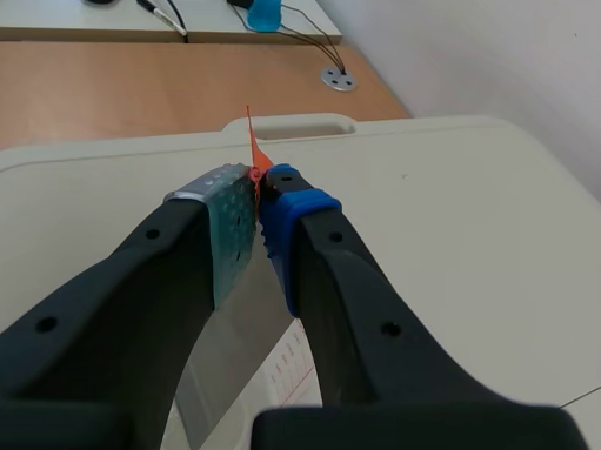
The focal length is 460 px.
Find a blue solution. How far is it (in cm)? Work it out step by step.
Position in the image: (265, 13)
Opposite edges: (251, 7), (280, 8)
Apparent size = sqrt((280 - 251)^2 + (8 - 7)^2) = 29 px
Real size ≈ 5.8 cm
Depth = focal length * real size / apparent size = 460 * 5.8 / 29 = 92.0 cm
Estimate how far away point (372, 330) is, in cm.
6.5
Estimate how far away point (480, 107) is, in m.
0.729
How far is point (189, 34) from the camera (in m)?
0.855
